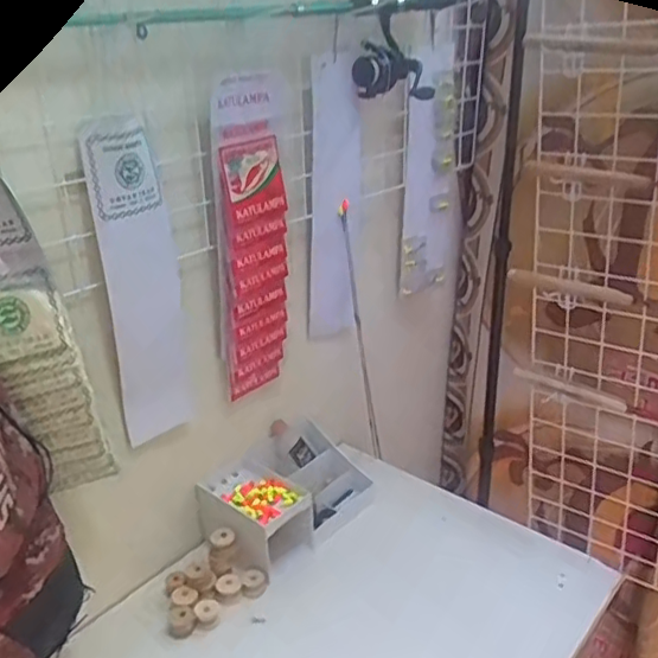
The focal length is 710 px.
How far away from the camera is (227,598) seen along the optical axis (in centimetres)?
91.3

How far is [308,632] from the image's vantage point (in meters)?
0.886

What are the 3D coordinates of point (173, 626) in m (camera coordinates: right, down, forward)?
(-0.191, 0.366, 0.869)

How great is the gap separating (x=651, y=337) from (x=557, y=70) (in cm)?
44.0

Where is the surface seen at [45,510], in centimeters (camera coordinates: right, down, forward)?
(-28.3, 18.1, 70.8)

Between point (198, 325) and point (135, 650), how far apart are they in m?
0.401

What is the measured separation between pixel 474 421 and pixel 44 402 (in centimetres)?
94.5

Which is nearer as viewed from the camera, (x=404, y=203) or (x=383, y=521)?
(x=383, y=521)

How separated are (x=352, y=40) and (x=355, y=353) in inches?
18.19

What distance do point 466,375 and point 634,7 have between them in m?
0.743

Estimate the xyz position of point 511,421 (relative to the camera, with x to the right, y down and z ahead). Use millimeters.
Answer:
(368, 186, 1423)

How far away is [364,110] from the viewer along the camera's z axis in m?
1.005

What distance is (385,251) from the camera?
3.915ft

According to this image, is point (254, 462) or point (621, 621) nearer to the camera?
point (254, 462)

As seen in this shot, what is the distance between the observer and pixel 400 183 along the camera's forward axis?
44.84 inches

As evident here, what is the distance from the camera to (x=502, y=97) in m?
1.181

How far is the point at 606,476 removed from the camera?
1.215 m

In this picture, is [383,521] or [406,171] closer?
[383,521]

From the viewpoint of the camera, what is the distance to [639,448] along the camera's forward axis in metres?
1.175

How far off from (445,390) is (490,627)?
2.084 ft

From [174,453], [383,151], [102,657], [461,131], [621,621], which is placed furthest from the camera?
[621,621]

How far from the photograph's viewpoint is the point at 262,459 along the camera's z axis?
1.050 meters

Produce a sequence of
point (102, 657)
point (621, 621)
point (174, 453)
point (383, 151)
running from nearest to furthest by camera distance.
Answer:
1. point (102, 657)
2. point (174, 453)
3. point (383, 151)
4. point (621, 621)
